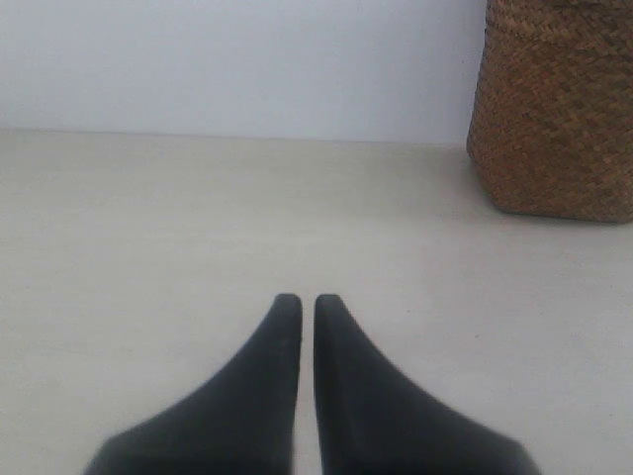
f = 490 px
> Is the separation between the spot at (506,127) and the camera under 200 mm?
No
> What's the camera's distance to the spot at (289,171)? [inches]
24.2 in
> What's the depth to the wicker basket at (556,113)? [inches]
17.8 in
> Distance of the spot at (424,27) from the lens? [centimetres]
61.8 cm
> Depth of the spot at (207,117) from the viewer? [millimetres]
699 mm
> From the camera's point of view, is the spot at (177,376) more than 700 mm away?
No
